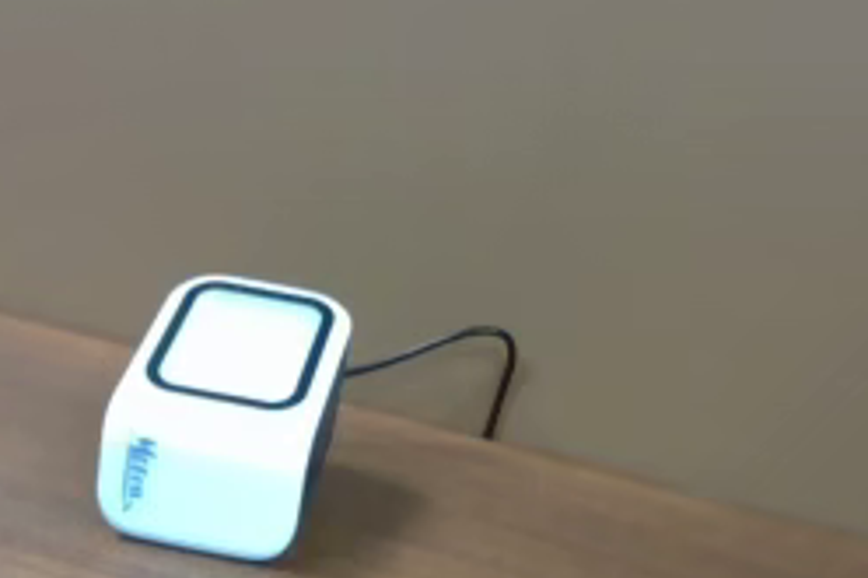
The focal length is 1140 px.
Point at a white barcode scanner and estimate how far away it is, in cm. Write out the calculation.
Location: (229, 390)
Opposite edges: (118, 392), (326, 437)
Span in the image = sqrt((326 - 118)**2 + (437 - 392)**2) = 213 px
Physical span ~ 9.2 cm
Distance = focal length * physical span / span in the image = 1140 * 9.2 / 213 = 49.2 cm
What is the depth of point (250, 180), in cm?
64.2
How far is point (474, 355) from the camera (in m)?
0.646
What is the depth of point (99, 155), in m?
0.661
